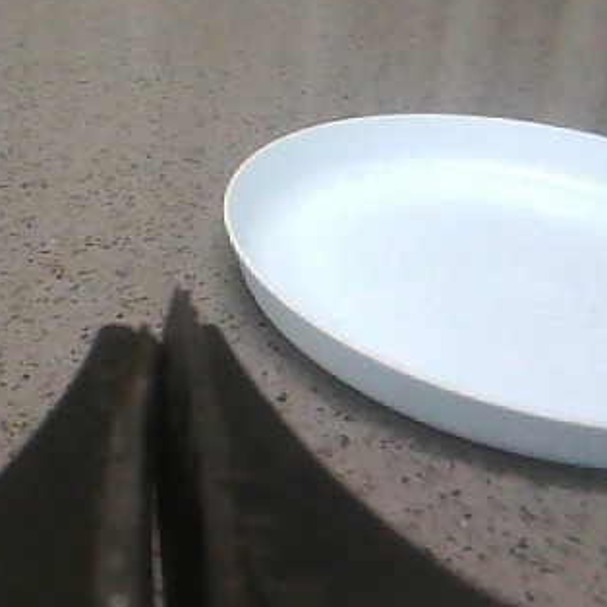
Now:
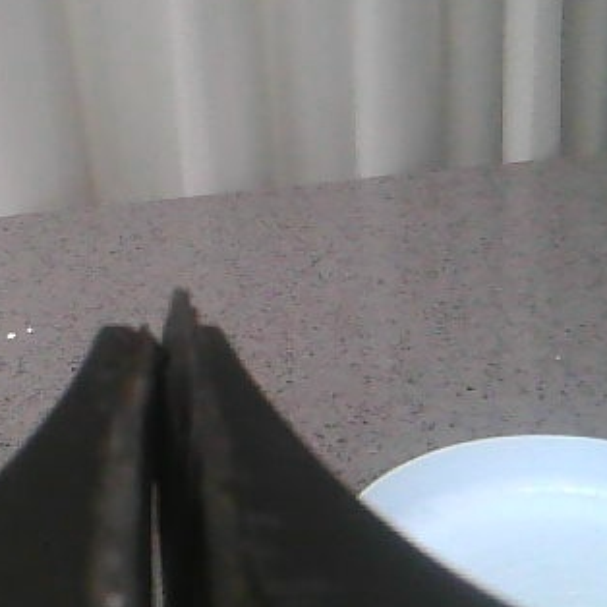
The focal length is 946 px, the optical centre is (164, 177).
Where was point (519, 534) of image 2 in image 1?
[438, 200]
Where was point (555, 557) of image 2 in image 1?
[473, 218]
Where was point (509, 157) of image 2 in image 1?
out of view
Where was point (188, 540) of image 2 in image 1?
on the gripper
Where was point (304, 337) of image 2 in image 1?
[239, 61]
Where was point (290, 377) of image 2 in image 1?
[221, 84]
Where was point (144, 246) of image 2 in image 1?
out of view
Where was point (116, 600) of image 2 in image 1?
on the gripper
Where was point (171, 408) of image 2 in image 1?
on the gripper
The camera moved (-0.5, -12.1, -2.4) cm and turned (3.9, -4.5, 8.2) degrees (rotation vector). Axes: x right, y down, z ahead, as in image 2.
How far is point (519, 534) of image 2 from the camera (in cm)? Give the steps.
Match in image 1: (438, 200)
Lens distortion: small
Corrected for the turn = (438, 200) rotated by (-3.9, 4.5, -8.2) degrees = (526, 220)
Shift in y = 220 - 534 = -314 px
Pixels from centre = 220 - 177 = 43 px
Depth = (focal length × move down - pixels from centre × move ahead) / shift = (946 × (-12.1) - 43 × (-2.4)) / (-314) = (-11446.6 - (-103.2)) / (-314) = -11343.4 / (-314) = 36.1 cm
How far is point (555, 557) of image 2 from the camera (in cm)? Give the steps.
Match in image 1: (473, 218)
Lens distortion: small
Corrected for the turn = (473, 218) rotated by (-3.9, 4.5, -8.2) degrees = (566, 233)
Shift in y = 233 - 557 = -324 px
Pixels from centre = 233 - 177 = 56 px
Depth = (focal length × move down - pixels from centre × move ahead) / shift = (946 × (-12.1) - 56 × (-2.4)) / (-324) = (-11446.6 - (-134.4)) / (-324) = -11312.2 / (-324) = 34.9 cm
